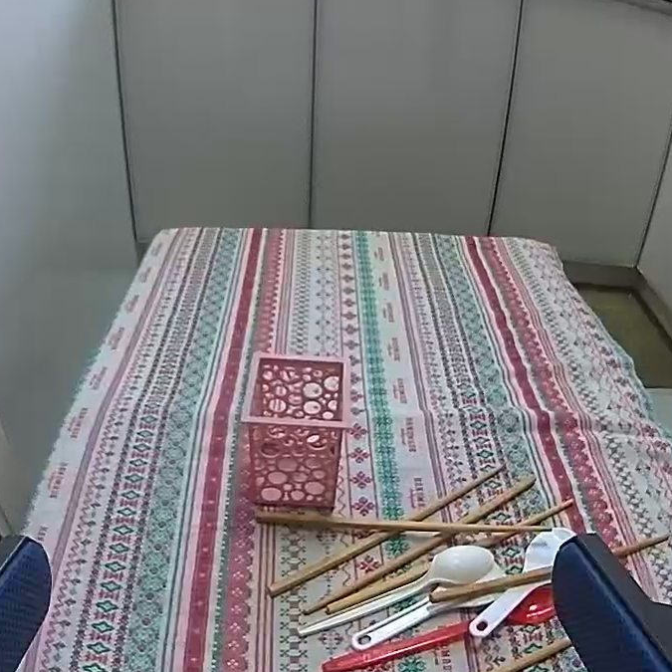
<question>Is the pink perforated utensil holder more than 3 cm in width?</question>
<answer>Yes</answer>
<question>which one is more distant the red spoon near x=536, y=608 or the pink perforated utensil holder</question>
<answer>pink perforated utensil holder</answer>
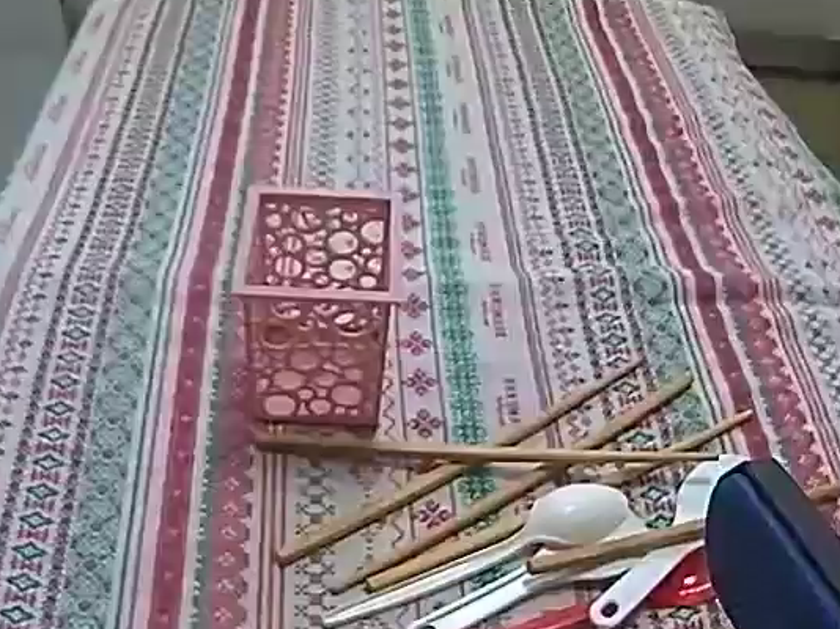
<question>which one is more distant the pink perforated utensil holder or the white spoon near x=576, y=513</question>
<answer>pink perforated utensil holder</answer>
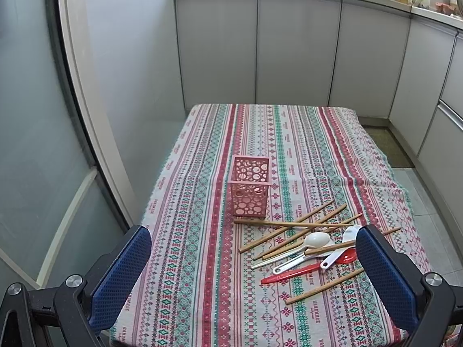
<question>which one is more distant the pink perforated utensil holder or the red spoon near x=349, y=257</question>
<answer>pink perforated utensil holder</answer>
